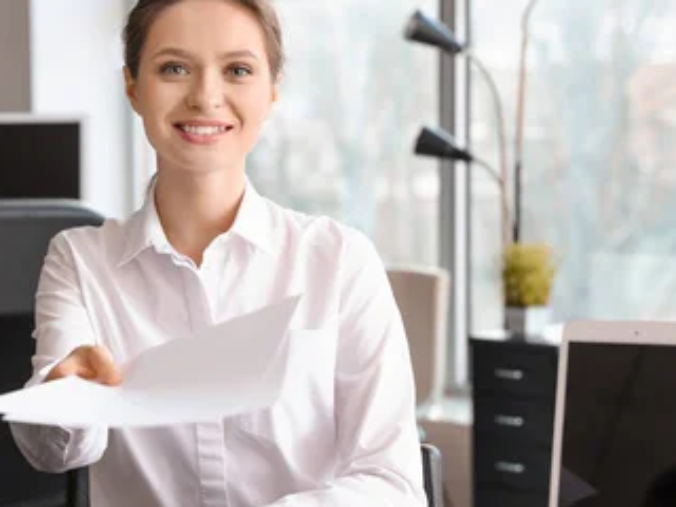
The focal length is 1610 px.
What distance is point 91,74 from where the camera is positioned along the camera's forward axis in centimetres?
514

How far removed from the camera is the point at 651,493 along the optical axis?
4.83 ft

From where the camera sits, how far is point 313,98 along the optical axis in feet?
15.1

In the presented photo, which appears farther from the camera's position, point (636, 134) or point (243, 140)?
point (636, 134)

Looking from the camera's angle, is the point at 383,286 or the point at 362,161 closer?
the point at 383,286

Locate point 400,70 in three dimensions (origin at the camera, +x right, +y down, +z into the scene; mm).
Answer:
(169, -497, 4399)

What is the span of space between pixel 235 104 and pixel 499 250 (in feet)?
8.09

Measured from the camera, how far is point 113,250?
6.39 feet

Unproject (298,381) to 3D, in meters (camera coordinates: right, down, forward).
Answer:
(-0.05, 0.15, 1.86)

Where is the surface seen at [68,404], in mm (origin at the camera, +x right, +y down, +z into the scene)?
(-225, 127, 1342)

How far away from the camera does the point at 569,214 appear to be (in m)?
3.99

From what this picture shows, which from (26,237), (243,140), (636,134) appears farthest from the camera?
(636,134)

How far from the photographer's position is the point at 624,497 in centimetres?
148

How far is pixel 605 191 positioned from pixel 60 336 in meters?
2.33

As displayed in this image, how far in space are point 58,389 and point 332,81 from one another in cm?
327

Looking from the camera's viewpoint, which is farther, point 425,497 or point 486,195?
point 486,195

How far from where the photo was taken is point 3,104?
5.09 m

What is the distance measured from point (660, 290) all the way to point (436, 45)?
0.77 metres

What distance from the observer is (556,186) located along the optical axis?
4.02 meters

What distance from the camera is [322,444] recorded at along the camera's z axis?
188 cm

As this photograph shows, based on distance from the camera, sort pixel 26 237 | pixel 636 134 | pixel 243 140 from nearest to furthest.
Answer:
pixel 243 140 < pixel 26 237 < pixel 636 134

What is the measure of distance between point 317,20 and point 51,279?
282cm

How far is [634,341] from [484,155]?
2.73 metres
